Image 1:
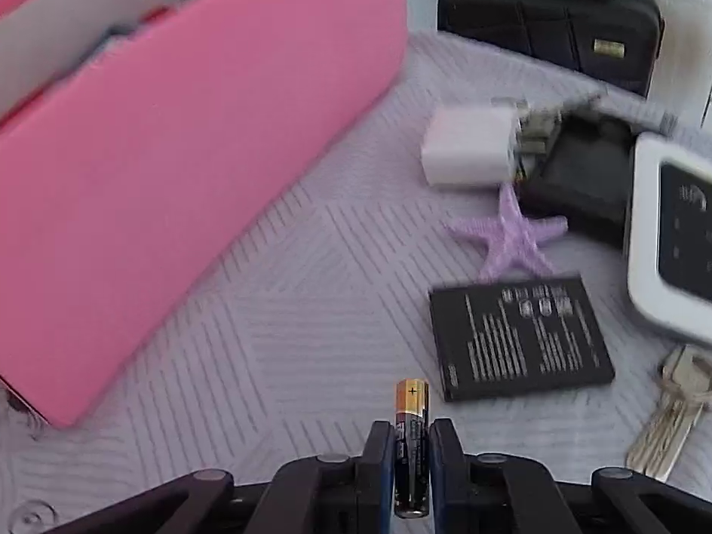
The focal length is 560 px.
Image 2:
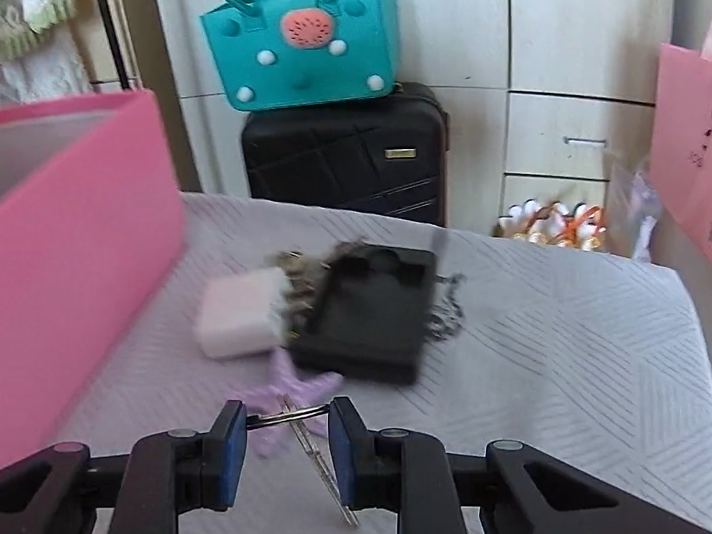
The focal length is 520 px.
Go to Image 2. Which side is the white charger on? Left
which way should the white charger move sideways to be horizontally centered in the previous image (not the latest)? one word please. Left
